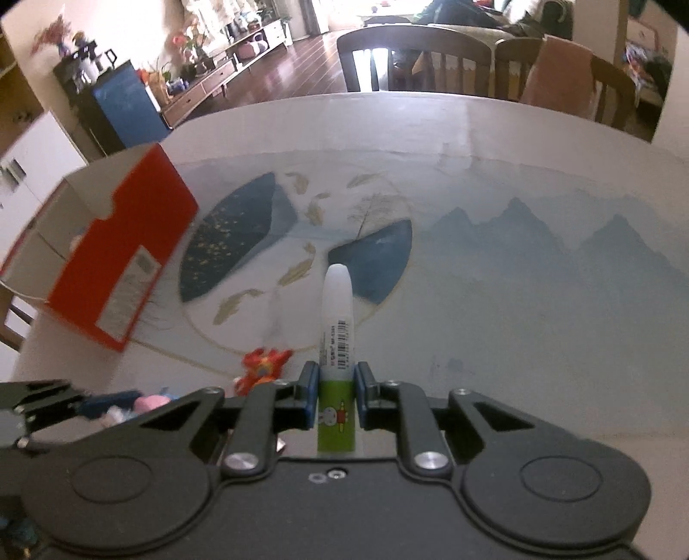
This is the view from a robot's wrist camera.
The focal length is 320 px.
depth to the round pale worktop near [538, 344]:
0.21 metres.
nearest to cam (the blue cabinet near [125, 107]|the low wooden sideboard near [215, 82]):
The blue cabinet.
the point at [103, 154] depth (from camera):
1.67 metres.
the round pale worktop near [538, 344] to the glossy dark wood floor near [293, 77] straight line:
3.18 metres.
